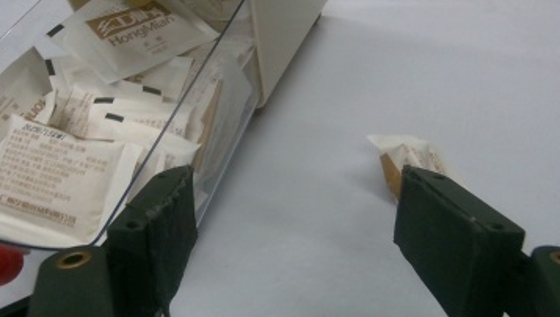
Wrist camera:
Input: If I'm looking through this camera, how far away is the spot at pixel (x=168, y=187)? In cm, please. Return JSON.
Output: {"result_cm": 8.5}
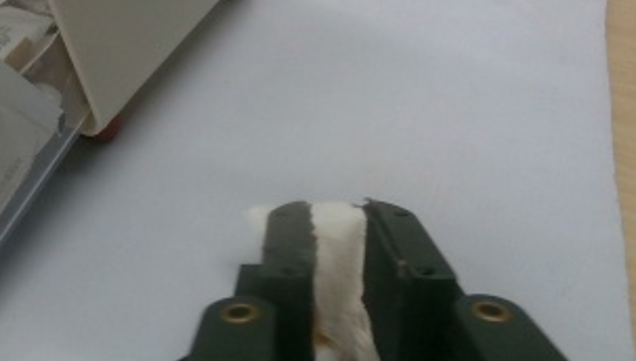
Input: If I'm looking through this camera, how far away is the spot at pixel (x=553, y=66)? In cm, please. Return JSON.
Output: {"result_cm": 22.5}
